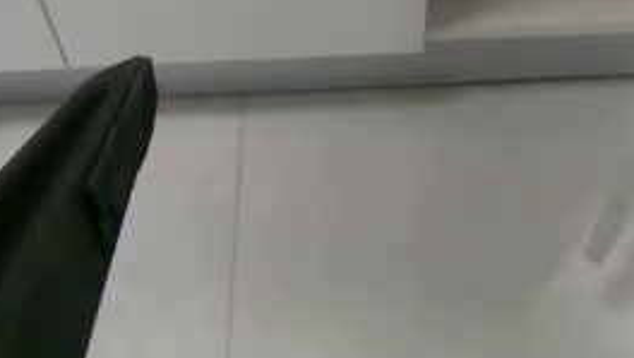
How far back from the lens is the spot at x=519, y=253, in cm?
About 82.3 cm.
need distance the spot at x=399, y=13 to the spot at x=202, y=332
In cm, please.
Best guess: 37.9 cm.
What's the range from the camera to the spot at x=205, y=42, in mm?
Roughly 850 mm.
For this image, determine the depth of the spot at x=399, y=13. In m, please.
The camera is 0.826 m from the spot at x=399, y=13.
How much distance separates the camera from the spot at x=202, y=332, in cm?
Looks like 80.0 cm.
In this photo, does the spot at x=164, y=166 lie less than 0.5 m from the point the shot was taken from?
No
